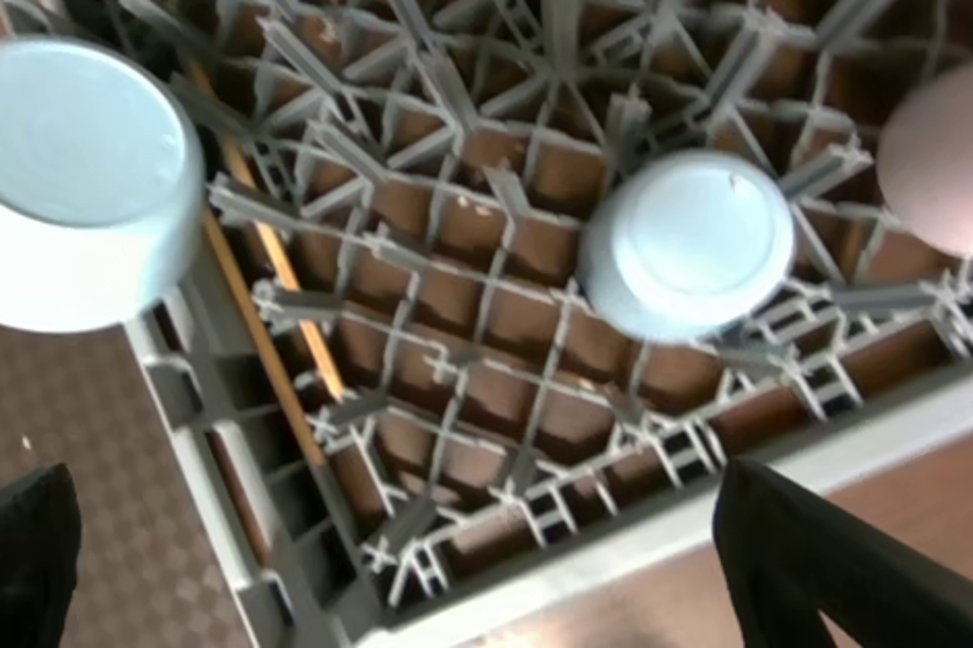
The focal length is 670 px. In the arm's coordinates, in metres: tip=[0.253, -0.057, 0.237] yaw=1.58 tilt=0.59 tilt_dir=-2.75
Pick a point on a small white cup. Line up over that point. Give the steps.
Small white cup: at (46, 168)
Where the gripper would land: (525, 401)
Offset right in the picture ~ -0.154 m
Offset up in the picture ~ 0.086 m
Picture right, in the arm's axes = (cos(yaw), sin(yaw)) = (cos(1.58), sin(1.58)) = (-0.009, 1.000)
Picture up, in the arm's axes = (-sin(yaw), cos(yaw)) = (-1.000, -0.009)
Move = offset right * picture right + offset up * picture up = -0.154 * (-0.009, 1.000) + 0.086 * (-1.000, -0.009) = (-0.085, -0.155) m
Goal = tip + move = (0.253, -0.057) + (-0.085, -0.155) = (0.168, -0.212) m
Length of the move = sqrt((-0.085)**2 + (-0.155)**2) = 0.177 m
Lined up before the move (within 0.02 m)? 0.177 >= 0.02, so no
